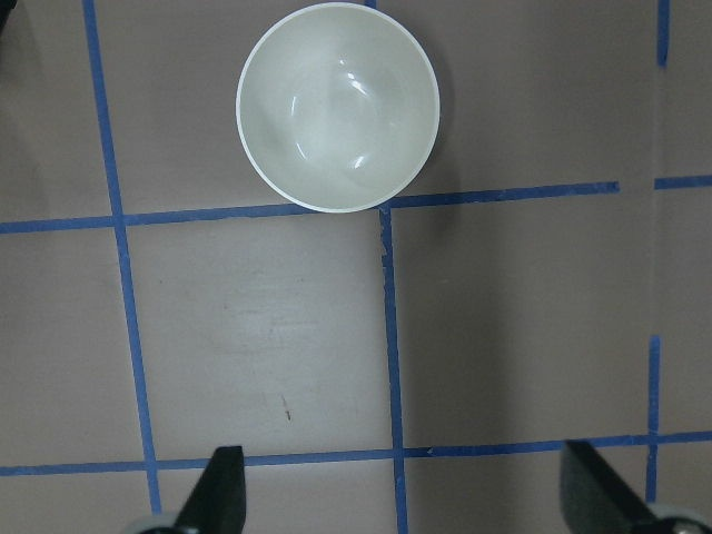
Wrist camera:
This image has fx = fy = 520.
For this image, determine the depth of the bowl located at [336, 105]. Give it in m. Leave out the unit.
0.445
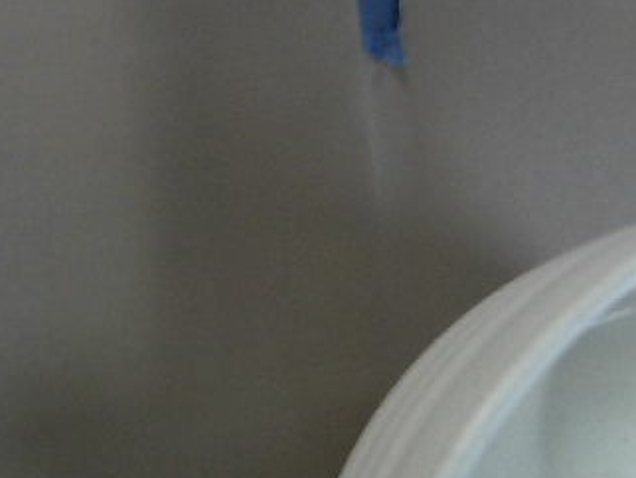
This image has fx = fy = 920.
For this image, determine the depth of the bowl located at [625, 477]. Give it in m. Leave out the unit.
0.184
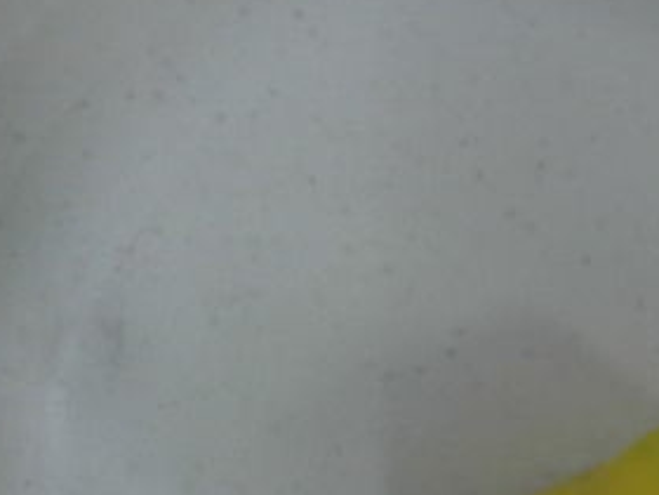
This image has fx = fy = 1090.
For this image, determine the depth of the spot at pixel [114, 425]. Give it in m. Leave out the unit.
0.152
